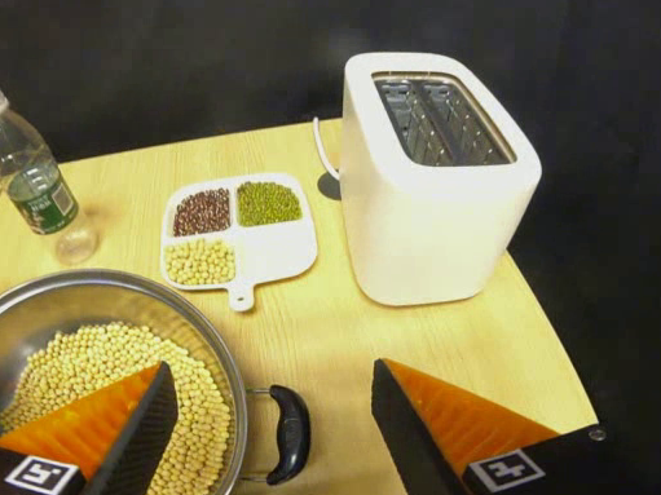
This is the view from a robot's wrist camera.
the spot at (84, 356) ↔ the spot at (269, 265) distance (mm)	206
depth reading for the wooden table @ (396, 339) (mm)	363
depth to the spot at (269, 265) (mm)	400
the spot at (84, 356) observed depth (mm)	322
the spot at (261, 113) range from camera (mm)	600
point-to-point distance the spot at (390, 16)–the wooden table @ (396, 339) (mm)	468
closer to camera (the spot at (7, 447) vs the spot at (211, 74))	spot at (7, 447)
